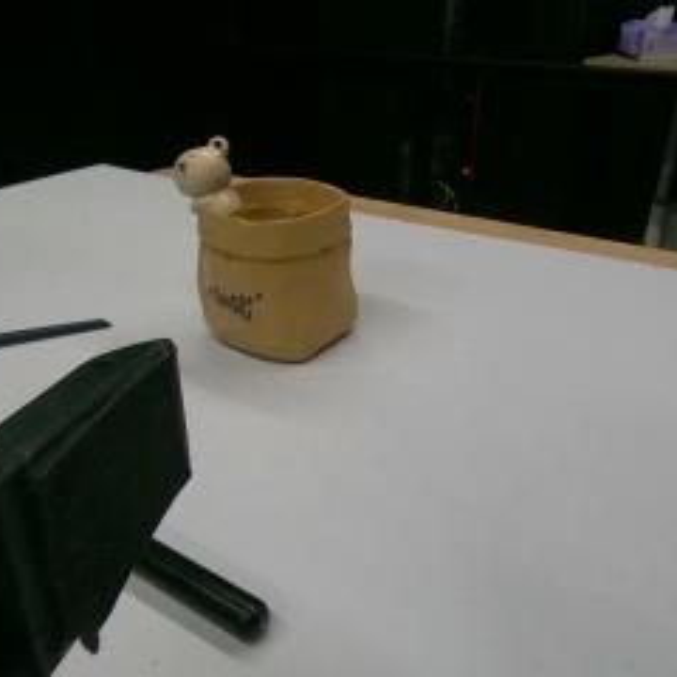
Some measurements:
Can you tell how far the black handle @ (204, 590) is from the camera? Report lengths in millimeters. 181 mm
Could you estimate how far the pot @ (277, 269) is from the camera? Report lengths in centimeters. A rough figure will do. 29 cm
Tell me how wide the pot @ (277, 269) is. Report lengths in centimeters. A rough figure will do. 8 cm
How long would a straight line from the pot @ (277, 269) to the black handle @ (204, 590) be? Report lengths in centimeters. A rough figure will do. 15 cm
